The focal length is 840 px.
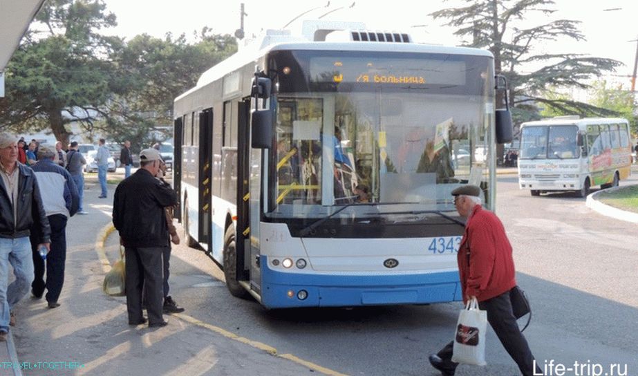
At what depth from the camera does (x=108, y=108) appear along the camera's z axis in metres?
36.6

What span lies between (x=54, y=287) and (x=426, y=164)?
14.1 ft

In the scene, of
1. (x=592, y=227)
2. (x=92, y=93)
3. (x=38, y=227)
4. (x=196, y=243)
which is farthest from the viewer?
(x=92, y=93)

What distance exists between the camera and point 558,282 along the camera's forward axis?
39.5 feet

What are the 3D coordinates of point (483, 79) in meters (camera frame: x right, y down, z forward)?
(1.74, -1.15, 8.87)

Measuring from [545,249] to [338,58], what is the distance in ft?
28.7

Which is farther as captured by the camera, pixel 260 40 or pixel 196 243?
pixel 196 243

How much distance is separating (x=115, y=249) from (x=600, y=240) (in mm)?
9875

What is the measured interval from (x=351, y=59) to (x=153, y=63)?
31113 millimetres

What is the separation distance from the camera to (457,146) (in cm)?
878

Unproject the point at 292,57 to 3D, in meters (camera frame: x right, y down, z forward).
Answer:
(-0.27, -1.32, 8.45)

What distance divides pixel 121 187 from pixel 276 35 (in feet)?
9.41

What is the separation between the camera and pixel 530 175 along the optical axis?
97.0 feet

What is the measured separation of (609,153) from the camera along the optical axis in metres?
32.4

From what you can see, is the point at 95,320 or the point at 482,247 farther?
the point at 95,320

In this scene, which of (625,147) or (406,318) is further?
(625,147)

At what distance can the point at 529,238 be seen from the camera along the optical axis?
1788cm

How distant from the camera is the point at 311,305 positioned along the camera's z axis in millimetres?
8367

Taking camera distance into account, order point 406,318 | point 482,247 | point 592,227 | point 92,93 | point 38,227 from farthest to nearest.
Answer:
point 92,93, point 592,227, point 406,318, point 38,227, point 482,247

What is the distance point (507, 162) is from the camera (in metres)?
56.3

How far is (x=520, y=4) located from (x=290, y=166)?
150 feet

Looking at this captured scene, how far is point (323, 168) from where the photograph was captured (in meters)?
8.37

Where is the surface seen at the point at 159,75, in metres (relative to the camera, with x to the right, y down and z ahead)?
(-7.42, -5.22, 38.84)
